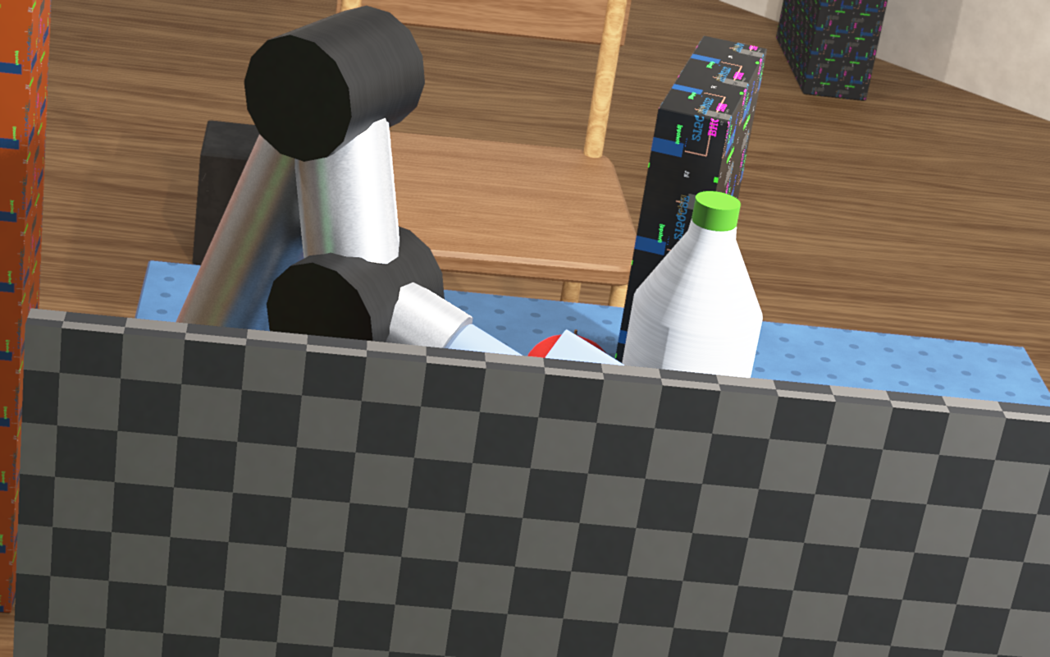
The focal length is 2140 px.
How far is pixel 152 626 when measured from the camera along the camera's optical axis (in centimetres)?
126.0

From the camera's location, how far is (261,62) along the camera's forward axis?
1.344m

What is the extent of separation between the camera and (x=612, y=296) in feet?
9.425

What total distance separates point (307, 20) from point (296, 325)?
12.155 feet

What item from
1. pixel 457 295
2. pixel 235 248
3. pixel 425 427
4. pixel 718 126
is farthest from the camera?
pixel 457 295

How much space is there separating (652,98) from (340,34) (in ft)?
11.564

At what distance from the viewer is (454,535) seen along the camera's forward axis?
1.243 metres

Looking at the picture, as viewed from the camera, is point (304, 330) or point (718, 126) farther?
point (718, 126)

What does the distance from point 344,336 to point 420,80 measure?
0.177 m

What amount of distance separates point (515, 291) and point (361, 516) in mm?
2592

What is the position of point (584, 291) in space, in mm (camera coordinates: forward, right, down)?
(3858, 107, -67)

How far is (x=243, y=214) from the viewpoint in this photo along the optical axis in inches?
55.53

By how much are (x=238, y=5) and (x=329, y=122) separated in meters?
3.777

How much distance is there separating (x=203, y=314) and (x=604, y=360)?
282mm

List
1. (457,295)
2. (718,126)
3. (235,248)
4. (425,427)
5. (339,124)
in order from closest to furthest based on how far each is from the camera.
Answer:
(425,427) → (339,124) → (235,248) → (718,126) → (457,295)

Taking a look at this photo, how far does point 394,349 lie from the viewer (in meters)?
1.201

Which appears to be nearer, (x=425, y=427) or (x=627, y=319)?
(x=425, y=427)

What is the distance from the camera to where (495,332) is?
1902mm

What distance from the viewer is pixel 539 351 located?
5.716ft

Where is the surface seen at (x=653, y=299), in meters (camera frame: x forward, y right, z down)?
(1.428, 0.086, -0.019)

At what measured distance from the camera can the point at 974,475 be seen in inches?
48.98

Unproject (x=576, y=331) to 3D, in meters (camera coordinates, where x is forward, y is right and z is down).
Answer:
(1.739, 0.042, 0.002)
